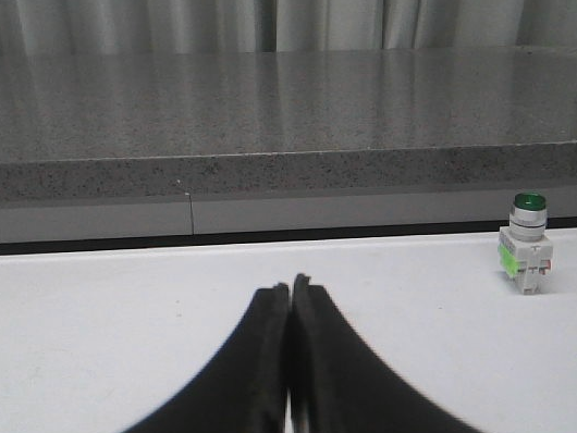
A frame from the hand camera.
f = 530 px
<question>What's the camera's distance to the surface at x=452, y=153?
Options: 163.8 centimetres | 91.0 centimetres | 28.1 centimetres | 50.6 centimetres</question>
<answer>50.6 centimetres</answer>
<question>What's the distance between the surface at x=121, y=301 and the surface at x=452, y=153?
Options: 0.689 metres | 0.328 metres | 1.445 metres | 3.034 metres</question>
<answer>0.328 metres</answer>
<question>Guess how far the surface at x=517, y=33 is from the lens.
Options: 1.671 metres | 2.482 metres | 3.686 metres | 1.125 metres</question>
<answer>1.125 metres</answer>
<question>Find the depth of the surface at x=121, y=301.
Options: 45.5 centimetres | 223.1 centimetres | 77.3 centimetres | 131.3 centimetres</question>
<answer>45.5 centimetres</answer>
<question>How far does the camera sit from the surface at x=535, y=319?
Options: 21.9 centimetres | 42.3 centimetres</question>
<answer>42.3 centimetres</answer>
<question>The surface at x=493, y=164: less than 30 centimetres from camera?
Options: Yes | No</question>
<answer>No</answer>
